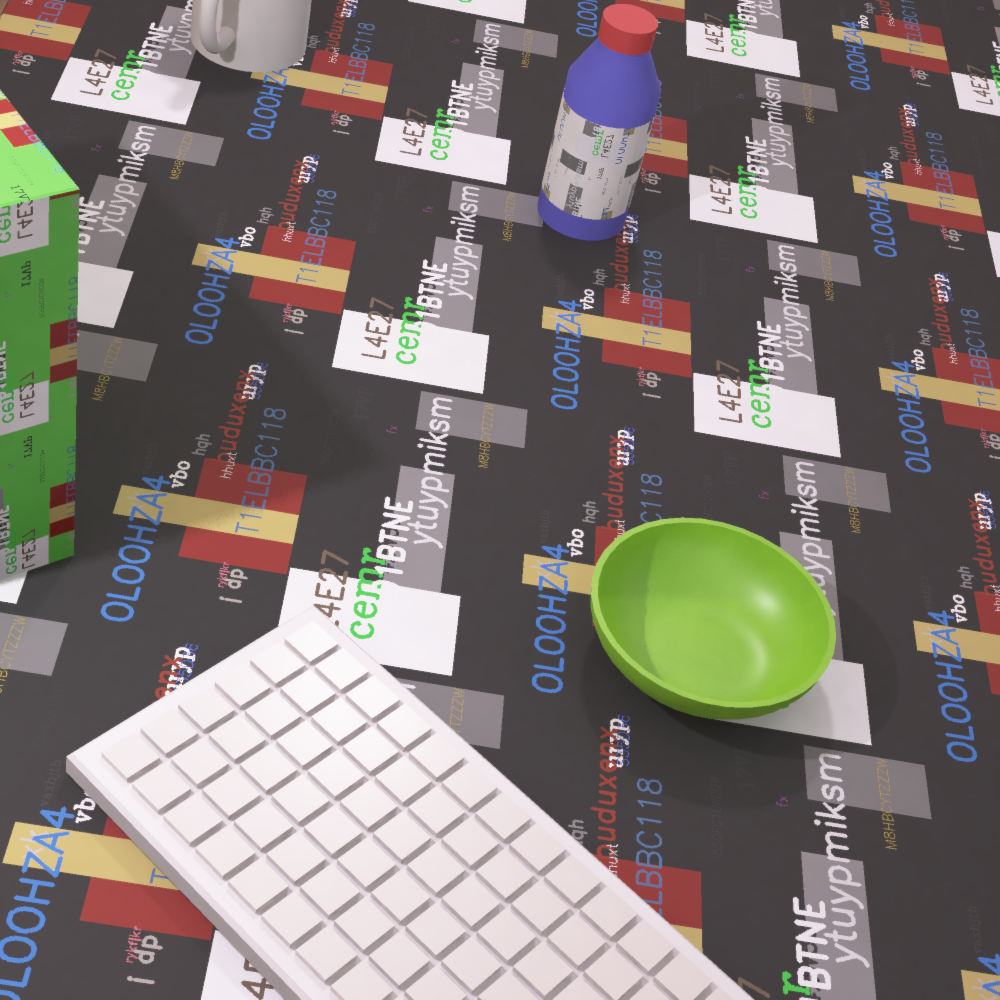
Now find how far the bottle at (602, 128) is from the bowl at (711, 618). (in centimeters) 29.9
depth of the bowl at (711, 618)
(in centimeters) 82.4
Is point (745, 701) further away from the camera than the bottle at (602, 128)? Answer yes or no. No.
In this picture, how far from the camera is point (361, 856) (centimeters)? 68.4
Along the viewing direction, how far away is point (978, 201) (centimeters)? 112.8
